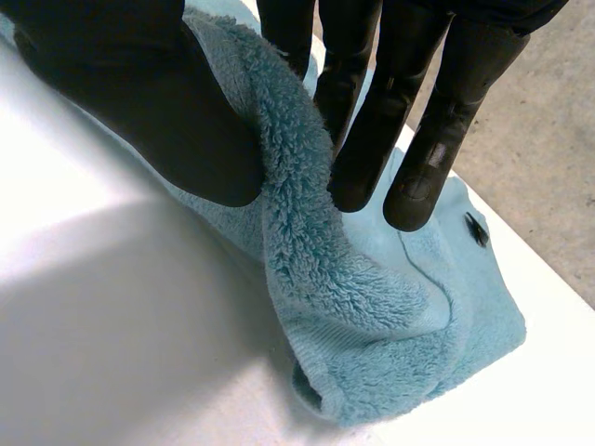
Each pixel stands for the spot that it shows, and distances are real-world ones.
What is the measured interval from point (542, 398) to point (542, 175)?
35.4 cm

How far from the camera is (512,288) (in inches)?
18.37

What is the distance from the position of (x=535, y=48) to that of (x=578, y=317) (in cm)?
38.9

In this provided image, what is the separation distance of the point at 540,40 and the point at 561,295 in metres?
0.369

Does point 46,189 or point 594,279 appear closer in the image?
point 46,189

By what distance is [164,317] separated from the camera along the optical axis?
191mm

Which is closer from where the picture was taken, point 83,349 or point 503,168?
point 83,349

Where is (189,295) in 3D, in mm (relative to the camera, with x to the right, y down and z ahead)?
(-59, 42, 205)

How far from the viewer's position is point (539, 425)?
306mm

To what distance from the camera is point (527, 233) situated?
58.5cm

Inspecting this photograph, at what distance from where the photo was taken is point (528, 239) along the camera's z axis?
23.05 inches

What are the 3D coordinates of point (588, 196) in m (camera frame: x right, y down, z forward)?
(0.432, -0.035, 0.534)

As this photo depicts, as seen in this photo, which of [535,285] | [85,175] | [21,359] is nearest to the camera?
[21,359]

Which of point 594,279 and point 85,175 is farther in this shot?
point 594,279

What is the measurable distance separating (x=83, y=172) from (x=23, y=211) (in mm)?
39

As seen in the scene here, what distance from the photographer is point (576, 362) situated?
41.5 cm

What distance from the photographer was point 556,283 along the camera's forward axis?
55.0 cm

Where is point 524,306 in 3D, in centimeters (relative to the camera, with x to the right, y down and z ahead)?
(28.6, 10.7, 45.1)

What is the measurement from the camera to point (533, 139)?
55.1cm

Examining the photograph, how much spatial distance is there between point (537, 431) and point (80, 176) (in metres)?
0.391

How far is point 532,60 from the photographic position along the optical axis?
52.8 centimetres

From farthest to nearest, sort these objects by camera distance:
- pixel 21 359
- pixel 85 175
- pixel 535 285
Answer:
pixel 535 285 → pixel 85 175 → pixel 21 359

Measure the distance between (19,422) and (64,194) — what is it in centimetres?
11.2
